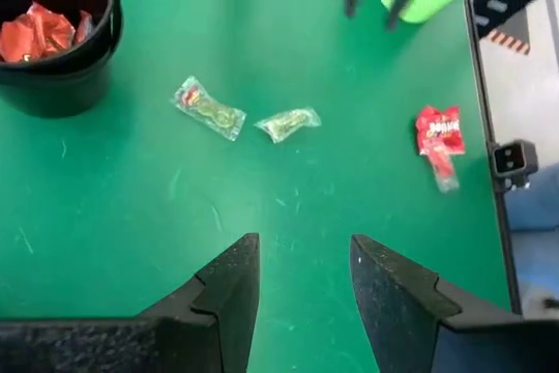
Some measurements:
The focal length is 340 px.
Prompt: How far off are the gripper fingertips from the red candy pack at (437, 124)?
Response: ~42.9 cm.

